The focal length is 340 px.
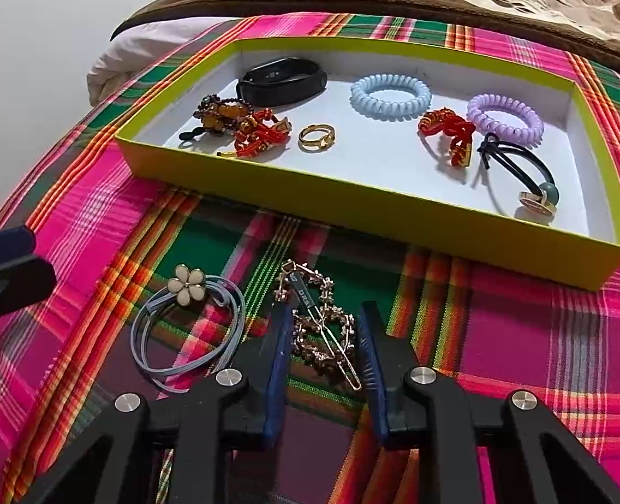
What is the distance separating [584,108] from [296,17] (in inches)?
13.55

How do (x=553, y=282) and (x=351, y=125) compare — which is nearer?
(x=553, y=282)

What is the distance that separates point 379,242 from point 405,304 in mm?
32

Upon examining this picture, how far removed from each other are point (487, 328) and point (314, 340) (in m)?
0.07

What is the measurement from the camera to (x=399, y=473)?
3.66 inches

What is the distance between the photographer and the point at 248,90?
211mm

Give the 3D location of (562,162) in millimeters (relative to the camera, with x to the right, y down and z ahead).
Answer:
(154, -52, 157)

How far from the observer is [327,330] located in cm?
12.6

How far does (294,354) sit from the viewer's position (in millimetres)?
123

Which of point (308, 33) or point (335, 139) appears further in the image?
point (308, 33)

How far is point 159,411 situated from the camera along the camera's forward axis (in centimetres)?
7.1

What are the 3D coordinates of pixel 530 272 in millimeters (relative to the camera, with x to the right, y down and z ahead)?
(94, 10, 121)

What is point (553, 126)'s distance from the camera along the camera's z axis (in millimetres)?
177

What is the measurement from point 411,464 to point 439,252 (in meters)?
0.09

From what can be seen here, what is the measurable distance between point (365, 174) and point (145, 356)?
13.7 centimetres

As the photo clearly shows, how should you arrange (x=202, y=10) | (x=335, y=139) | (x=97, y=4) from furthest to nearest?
(x=97, y=4) → (x=202, y=10) → (x=335, y=139)

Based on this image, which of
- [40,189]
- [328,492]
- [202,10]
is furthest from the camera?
[202,10]

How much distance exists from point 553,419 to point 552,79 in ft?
0.72

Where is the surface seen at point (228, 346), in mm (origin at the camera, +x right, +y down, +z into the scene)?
(-32, 37, 125)

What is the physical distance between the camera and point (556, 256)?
107mm

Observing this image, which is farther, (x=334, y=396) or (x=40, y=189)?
(x=40, y=189)

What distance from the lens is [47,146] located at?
1028mm

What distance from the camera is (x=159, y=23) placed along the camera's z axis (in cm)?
53.6
